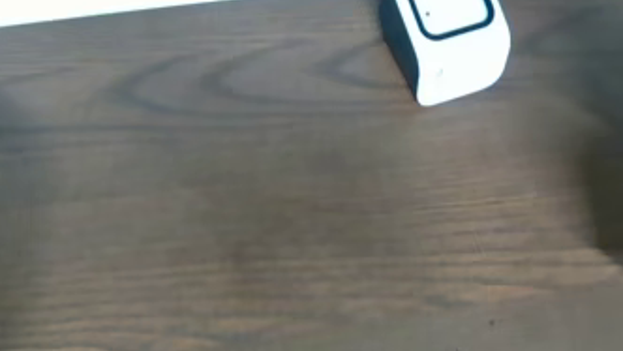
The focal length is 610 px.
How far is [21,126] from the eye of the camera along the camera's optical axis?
0.562 metres

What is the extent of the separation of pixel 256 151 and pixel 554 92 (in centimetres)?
28.9

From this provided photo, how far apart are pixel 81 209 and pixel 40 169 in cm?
5.8

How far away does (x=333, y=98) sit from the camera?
23.01 inches

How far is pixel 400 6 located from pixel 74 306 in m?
0.372

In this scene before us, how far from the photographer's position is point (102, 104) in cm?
57.6

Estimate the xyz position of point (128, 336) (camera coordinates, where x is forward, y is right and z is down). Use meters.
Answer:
(0.469, -0.145, 0.128)

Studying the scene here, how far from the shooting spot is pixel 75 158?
21.53 inches

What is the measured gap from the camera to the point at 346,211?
0.528 meters

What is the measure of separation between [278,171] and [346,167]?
0.060m

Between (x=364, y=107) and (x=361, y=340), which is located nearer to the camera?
(x=361, y=340)

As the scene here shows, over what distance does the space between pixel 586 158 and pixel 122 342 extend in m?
0.433

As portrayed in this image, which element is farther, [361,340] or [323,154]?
[323,154]

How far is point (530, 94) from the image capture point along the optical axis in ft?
1.944

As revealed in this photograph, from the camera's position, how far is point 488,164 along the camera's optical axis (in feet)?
1.817

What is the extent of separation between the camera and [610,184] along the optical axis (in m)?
0.547

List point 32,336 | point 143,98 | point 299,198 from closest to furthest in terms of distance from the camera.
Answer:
point 32,336, point 299,198, point 143,98

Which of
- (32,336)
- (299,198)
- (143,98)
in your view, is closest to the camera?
(32,336)

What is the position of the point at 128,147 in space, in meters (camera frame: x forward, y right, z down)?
(0.554, -0.166, -0.025)

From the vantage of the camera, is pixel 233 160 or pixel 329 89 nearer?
pixel 233 160

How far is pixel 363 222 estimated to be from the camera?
1.713 feet

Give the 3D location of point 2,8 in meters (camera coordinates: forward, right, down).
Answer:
(0.606, -0.303, -0.163)

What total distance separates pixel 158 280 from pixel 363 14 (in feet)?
1.106
